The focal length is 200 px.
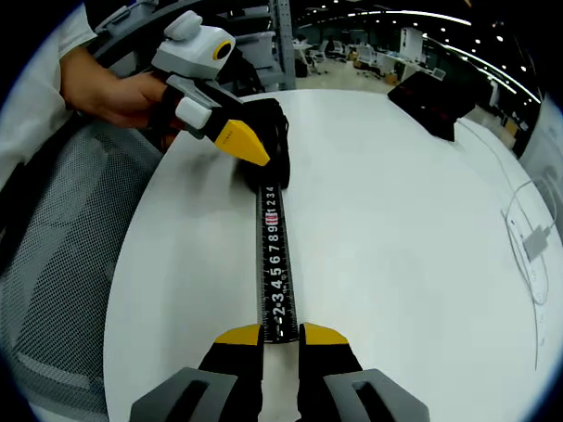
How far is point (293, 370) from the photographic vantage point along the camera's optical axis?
10.4 cm

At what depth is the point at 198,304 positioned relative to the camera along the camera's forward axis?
0.454 feet

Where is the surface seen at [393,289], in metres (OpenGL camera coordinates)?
(0.093, -0.064, -0.134)

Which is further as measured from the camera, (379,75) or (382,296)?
(379,75)

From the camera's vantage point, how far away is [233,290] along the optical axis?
145 mm

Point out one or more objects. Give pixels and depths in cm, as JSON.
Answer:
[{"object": "blade", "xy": [275, 269], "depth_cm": 13.5}]

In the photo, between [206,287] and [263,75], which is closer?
[206,287]

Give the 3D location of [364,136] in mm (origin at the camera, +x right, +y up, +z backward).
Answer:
(123, 112, -259)

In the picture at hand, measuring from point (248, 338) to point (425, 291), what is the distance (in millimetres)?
151

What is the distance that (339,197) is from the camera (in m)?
0.195

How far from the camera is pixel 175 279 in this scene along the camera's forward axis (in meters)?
0.152

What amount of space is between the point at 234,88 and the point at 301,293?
1013 millimetres

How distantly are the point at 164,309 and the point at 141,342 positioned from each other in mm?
46

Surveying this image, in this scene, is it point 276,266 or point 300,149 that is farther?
point 300,149

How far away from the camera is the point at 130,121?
0.180 m

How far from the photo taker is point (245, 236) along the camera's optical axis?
174 mm

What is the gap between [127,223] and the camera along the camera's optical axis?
230mm
